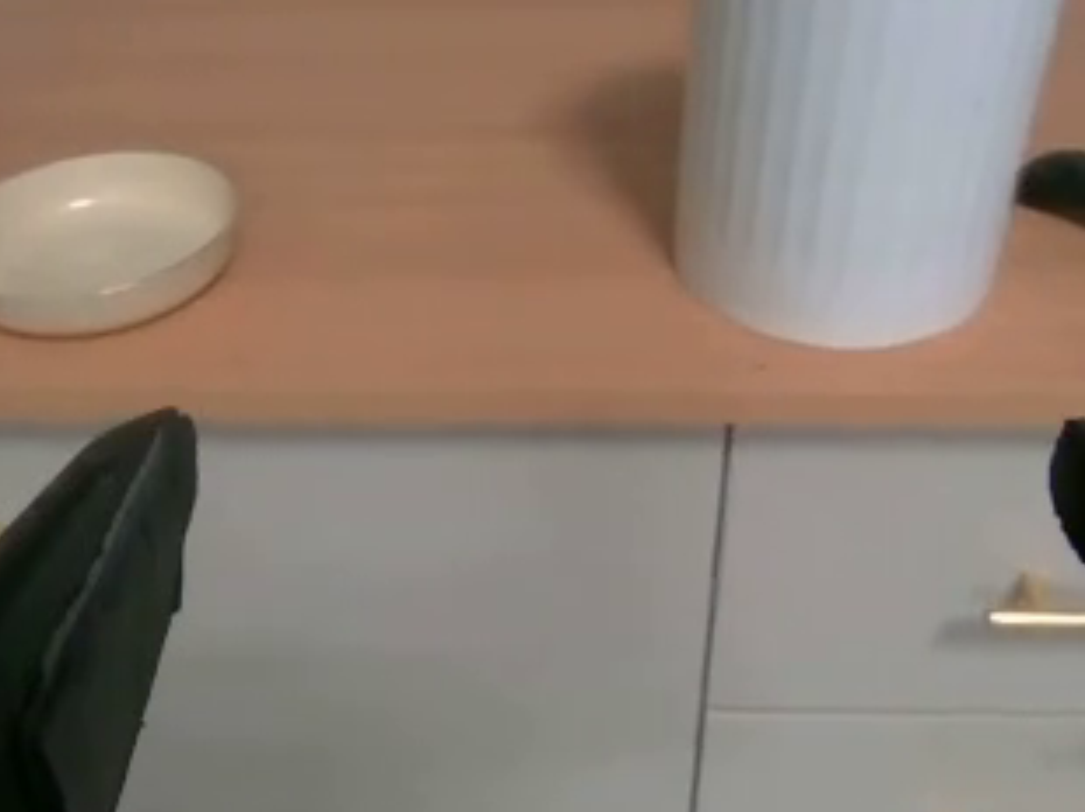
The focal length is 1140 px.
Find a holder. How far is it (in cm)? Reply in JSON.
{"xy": [880, 78], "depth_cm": 38.3}
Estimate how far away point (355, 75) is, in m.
0.679
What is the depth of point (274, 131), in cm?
62.8
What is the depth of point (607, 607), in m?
0.565
